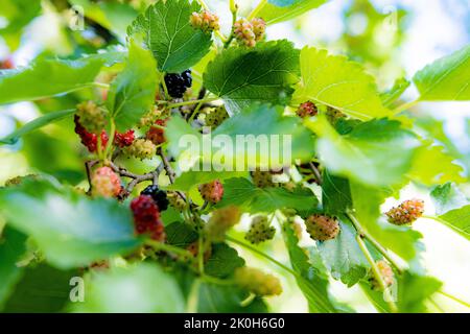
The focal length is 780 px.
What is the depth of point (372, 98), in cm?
39.9
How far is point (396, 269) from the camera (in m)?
0.405
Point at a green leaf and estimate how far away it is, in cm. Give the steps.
Position in the image: (242, 142)
Opposite edges: (169, 147), (312, 137)
Apparent span = √((312 - 169)² + (147 - 137)²) = 143 px
Actual span ≈ 6.4 cm
Depth = focal length · actual span / apparent span = 780 · 6.4 / 143 = 34.9 cm
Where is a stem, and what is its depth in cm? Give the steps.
Position in the image: (377, 273)
Opposite edges: (357, 234), (396, 312)
Apparent span = √((396 - 357)² + (312 - 234)²) = 87 px
Actual span ≈ 4.1 cm
Depth = focal length · actual span / apparent span = 780 · 4.1 / 87 = 36.8 cm
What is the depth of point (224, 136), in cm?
36.3
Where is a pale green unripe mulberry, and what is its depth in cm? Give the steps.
Position in the image: (258, 282)
Opposite edges: (235, 273), (281, 290)
Apparent span = √((281 - 235)² + (290 - 273)²) = 49 px
Actual span ≈ 2.1 cm
Depth = focal length · actual span / apparent span = 780 · 2.1 / 49 = 33.4 cm
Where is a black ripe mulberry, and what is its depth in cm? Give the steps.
Position in the image: (157, 196)
Opposite edges: (147, 187), (167, 207)
Apparent span = √((167 - 147)² + (207 - 187)²) = 28 px
Actual span ≈ 1.4 cm
Depth = focal length · actual span / apparent span = 780 · 1.4 / 28 = 39.0 cm
